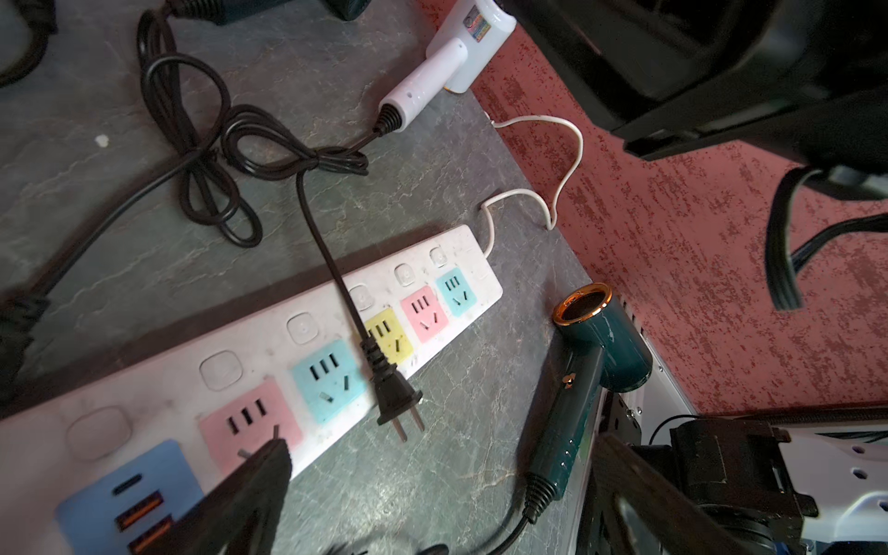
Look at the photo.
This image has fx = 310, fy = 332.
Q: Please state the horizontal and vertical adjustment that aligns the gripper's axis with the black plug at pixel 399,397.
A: In the end effector's frame, pointing the fingers straight at the black plug at pixel 399,397 calls for a shift of 2.4 cm left and 5.5 cm down.
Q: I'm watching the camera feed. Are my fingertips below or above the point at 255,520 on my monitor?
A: In the picture, the fingertips are above the point at 255,520.
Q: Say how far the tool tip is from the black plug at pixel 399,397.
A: From the end effector fingertips to the black plug at pixel 399,397 it is 9.2 cm.
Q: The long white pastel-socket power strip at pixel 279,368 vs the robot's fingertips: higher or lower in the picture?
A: The long white pastel-socket power strip at pixel 279,368 is higher in the picture.
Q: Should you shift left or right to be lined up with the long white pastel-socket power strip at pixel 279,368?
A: Horizontally, the long white pastel-socket power strip at pixel 279,368 is offset from the gripper to the left.
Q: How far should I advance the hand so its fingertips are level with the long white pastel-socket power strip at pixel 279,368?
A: In the pointing direction, the distance still to close between the jaws and the long white pastel-socket power strip at pixel 279,368 is 6.2 cm.
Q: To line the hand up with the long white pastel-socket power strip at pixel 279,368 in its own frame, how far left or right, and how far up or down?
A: In the end effector's frame, pointing the fingers straight at the long white pastel-socket power strip at pixel 279,368 calls for a shift of 8.4 cm left and 2.6 cm down.
